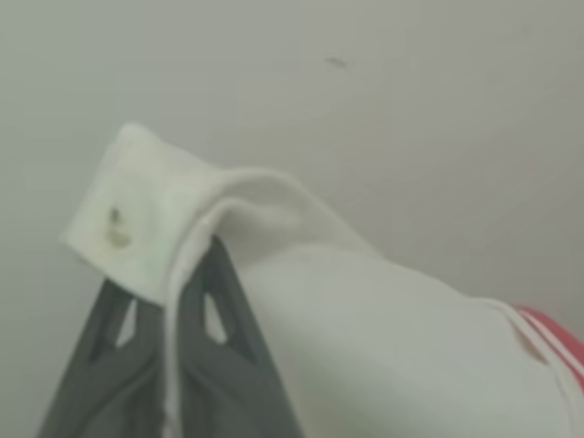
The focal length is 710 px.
> Any idea how far point (62, 189) is from point (93, 59) (centimeters)? No need to be exact. Use a full sentence.
The segment joining point (62, 189) and point (93, 59) has a length of 6 centimeters.
> Work out how far point (469, 195) is from the camera's viewpoint. Give it in centimeters. No need to be exact. Use a full sentence.
Point (469, 195) appears at a camera distance of 33 centimeters.
> Using depth, how far is point (469, 195) from point (506, 128) (centimeters)? No need to be exact. Use a full sentence.
The estimated distance from point (506, 128) to point (469, 195) is 3 centimeters.
> What is the depth value of point (459, 58) (centimeters)? No need to be exact. Use a full sentence.
Looking through the camera, point (459, 58) is about 30 centimeters away.
> Distance of point (62, 189) from the lens (centimeters)? No need to be exact. Use a full sentence.
As far as I can tell, point (62, 189) is 31 centimeters from the camera.
